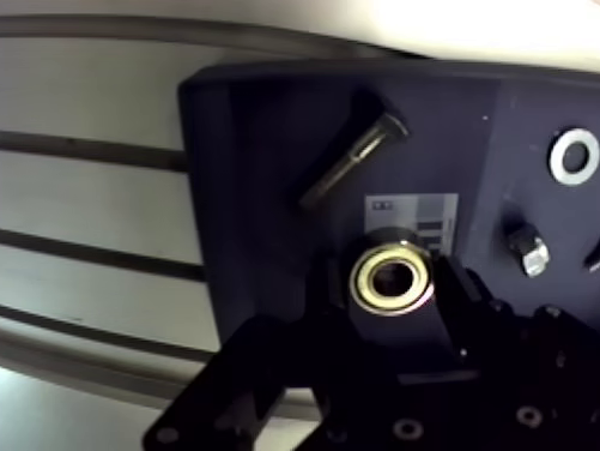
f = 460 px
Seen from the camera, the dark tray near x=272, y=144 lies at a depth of 0.160 m.
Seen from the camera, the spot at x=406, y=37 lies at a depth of 0.147 m.
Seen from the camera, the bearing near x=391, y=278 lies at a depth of 0.179 m.
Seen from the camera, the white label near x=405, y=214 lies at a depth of 0.171 m.
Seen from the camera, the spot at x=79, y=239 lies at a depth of 0.190 m.
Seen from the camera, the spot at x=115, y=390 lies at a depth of 0.223 m.
